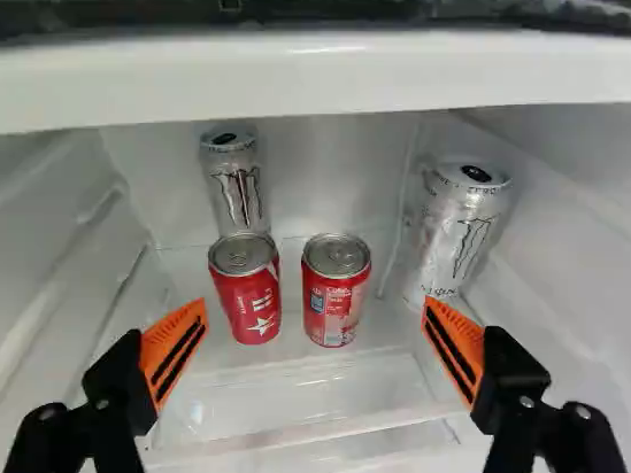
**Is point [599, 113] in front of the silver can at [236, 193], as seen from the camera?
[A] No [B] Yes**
B

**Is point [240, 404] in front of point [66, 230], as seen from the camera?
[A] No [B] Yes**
A

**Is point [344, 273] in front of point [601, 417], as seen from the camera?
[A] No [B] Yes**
A

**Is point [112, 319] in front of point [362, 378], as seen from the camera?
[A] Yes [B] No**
A

